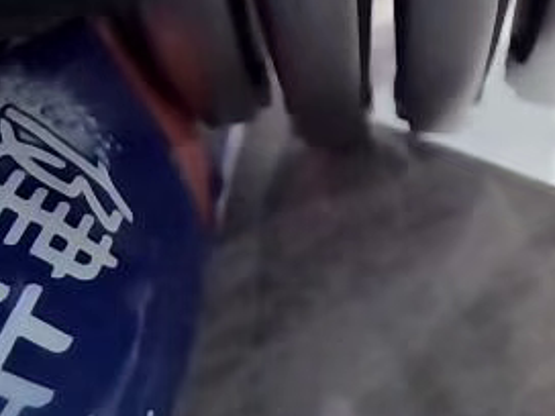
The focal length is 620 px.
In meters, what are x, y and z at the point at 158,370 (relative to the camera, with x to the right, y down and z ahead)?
(-0.015, 0.020, 0.086)

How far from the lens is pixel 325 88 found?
98 millimetres

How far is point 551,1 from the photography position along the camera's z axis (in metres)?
0.082

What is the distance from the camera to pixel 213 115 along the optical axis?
0.104 meters

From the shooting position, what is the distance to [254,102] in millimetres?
105

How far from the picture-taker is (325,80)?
96 mm

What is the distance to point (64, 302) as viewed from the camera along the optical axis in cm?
8.3

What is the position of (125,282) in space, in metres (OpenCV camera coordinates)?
(-0.019, 0.009, 0.087)

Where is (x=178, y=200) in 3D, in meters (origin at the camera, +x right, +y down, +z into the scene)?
(-0.015, -0.001, 0.098)

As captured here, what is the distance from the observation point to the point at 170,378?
0.089 meters

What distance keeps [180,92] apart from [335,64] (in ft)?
0.082

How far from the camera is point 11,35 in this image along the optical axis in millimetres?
78

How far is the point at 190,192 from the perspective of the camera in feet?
0.329
